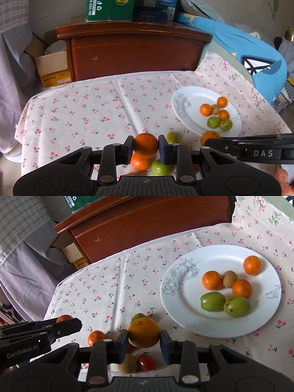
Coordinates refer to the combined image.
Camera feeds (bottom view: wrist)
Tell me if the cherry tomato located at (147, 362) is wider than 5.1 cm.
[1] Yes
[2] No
2
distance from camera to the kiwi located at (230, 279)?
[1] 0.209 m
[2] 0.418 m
1
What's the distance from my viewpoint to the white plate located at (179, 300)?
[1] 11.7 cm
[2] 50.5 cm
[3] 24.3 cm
3
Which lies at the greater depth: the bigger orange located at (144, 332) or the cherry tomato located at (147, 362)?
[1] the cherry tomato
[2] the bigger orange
1
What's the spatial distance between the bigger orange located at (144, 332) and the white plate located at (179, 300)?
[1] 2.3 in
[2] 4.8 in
2
